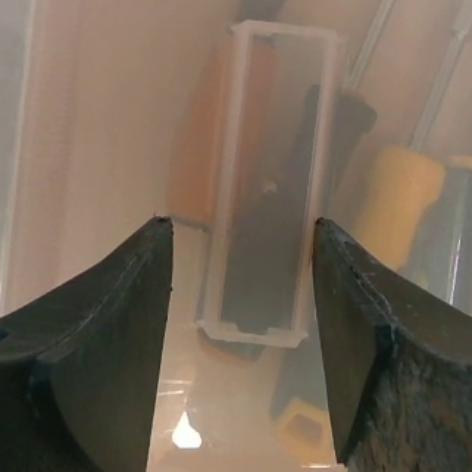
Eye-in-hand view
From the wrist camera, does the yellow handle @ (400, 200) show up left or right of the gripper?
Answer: Right
